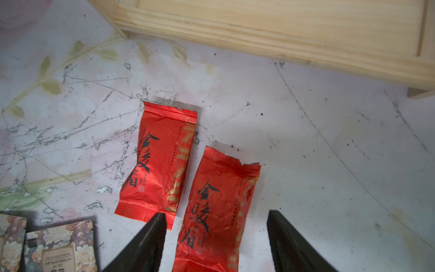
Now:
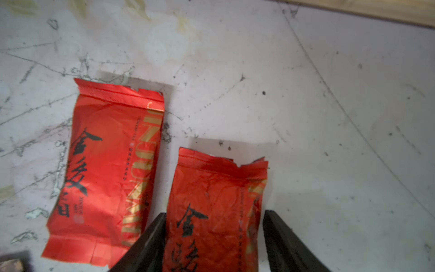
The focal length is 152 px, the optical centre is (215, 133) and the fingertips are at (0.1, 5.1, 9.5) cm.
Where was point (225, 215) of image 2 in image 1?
[229, 191]
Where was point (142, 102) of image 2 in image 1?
[183, 117]
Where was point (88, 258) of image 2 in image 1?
[142, 217]
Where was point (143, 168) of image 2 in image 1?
[182, 158]
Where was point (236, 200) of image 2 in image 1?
[237, 184]
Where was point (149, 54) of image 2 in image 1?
[188, 87]
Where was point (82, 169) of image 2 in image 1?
[147, 156]
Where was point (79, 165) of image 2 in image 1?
[146, 154]
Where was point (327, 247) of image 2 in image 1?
[305, 223]
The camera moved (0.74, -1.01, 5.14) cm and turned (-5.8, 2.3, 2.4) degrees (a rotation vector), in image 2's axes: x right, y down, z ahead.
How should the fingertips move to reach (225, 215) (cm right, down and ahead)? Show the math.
Same point in image 1: (229, 191)
Lens distortion: small
Corrected for the turn = (229, 191) rotated by (5.8, -2.3, -2.4) degrees = (225, 173)
Shift in y = 173 - 215 = -42 px
Pixels from centre = 173 - 133 = 40 px
Depth = (focal length * move down - pixels from centre * move ahead) / shift = (152 * (-1.01) - 40 * 5.14) / (-42) = (-153.52 - 205.6) / (-42) = -359.12 / (-42) = 8.6 cm
Right of the camera: about 0.6 cm
Down from the camera: about 4.3 cm
From the fingertips = (right, down, depth) - fingertips = (0.6, 4.3, 8.6) - (0.1, 5.1, 9.5) = (0.5, -0.8, -0.9) cm
Between the fingers? maybe
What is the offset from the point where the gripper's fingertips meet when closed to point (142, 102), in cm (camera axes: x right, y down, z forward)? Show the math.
Same point in image 1: (183, 117)
Lens distortion: small
Corrected for the turn = (183, 117) rotated by (5.8, -2.3, -2.4) degrees = (175, 103)
Shift in x = 175 - 142 = 33 px
Pixels from centre = 175 - 215 = -40 px
Depth = (focal length * move right - pixels from centre * move ahead) / shift = (152 * 0.74 - (-40) * 5.14) / 33 = (112.48 - (-205.6)) / 33 = 318.08 / 33 = 9.6 cm
Right of the camera: about -4.6 cm
Down from the camera: about -1.8 cm
From the fingertips = (right, down, depth) - fingertips = (-4.6, -1.8, 9.6) - (0.1, 5.1, 9.5) = (-4.7, -6.9, 0.1) cm
Between the fingers? no
